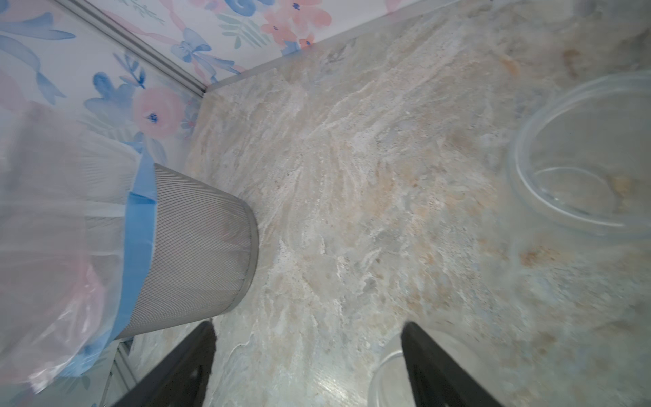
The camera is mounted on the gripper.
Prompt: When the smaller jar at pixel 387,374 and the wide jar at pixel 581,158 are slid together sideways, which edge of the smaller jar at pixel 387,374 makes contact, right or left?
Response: Right

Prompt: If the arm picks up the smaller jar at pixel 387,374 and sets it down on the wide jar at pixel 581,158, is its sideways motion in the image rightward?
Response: Yes

